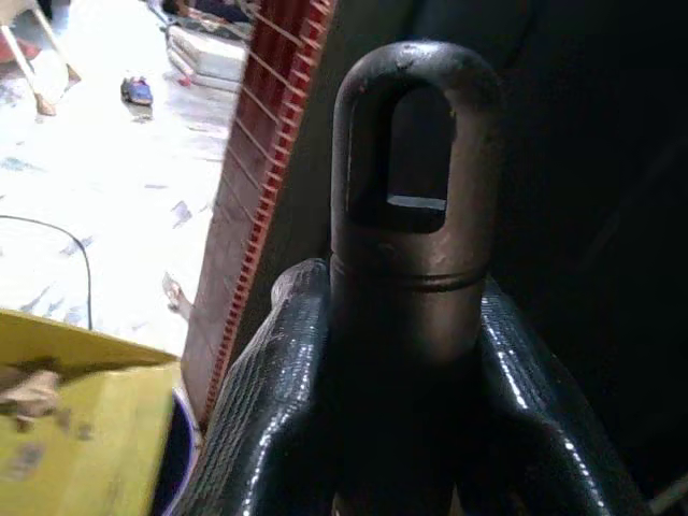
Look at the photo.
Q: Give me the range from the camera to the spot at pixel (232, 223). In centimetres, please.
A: 67.8 cm.
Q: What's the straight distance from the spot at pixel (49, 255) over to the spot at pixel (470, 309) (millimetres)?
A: 1333 mm.
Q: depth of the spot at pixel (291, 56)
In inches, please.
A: 19.1 in.
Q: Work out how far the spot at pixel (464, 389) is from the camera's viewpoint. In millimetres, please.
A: 66 mm.
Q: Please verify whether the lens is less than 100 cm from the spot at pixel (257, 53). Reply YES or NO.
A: YES.
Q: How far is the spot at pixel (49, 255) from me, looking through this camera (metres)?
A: 1.146 m.
